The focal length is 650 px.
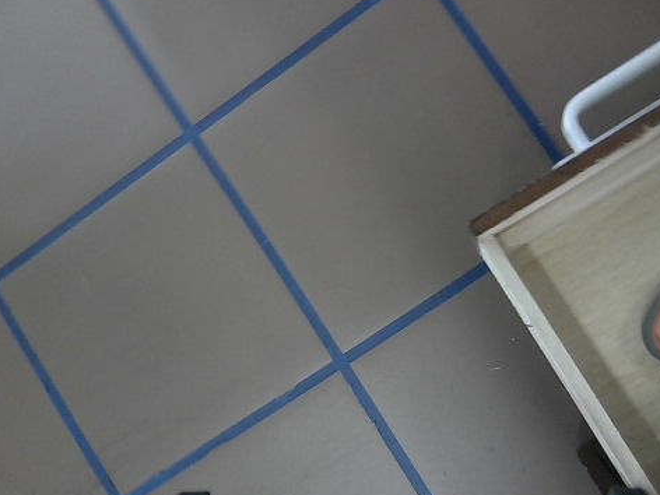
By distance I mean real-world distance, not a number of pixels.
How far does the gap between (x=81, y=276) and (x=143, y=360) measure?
0.096 metres

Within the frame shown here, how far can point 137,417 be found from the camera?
58.1 cm

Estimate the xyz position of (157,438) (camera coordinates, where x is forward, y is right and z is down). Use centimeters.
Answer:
(57.6, -15.3, 17.0)

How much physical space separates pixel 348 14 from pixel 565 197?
27.8cm

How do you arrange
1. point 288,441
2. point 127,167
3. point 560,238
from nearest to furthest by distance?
1. point 560,238
2. point 288,441
3. point 127,167

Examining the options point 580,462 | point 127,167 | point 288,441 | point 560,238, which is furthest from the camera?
point 127,167

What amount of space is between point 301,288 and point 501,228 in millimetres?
230

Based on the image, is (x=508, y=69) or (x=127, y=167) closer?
(x=508, y=69)

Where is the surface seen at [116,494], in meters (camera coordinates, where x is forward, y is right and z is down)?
(0.583, -0.191, 0.222)

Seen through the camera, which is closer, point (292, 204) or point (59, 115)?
point (292, 204)

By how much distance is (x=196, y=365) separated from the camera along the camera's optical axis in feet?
1.874

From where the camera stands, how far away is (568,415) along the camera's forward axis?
50.5 centimetres

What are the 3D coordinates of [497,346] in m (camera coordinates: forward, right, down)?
(0.519, 0.136, 0.080)

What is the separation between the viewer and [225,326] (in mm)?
567

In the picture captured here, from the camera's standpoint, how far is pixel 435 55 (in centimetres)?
53.8

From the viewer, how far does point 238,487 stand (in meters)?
0.560

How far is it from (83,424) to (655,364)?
479 mm

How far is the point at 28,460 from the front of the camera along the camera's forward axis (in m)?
0.602

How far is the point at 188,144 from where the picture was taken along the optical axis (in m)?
0.580

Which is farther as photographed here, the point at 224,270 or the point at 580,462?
the point at 224,270

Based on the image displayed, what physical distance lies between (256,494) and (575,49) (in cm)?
45.6

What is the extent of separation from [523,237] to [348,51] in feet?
0.811

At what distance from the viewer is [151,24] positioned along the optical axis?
592 millimetres
